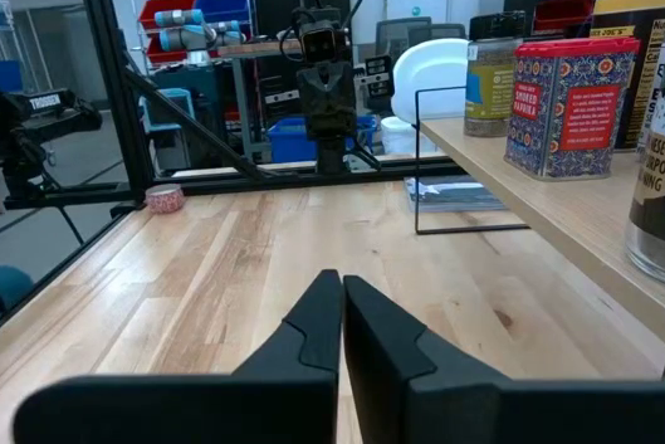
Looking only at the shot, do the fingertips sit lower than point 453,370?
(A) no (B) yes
(A) no
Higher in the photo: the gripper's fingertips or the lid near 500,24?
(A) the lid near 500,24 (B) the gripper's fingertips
(A) the lid near 500,24
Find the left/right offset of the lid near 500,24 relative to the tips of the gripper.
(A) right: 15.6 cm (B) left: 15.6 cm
(A) right: 15.6 cm
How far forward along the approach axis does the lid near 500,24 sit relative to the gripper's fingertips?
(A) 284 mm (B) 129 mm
(A) 284 mm
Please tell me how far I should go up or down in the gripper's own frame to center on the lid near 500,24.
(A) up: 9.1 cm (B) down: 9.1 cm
(A) up: 9.1 cm
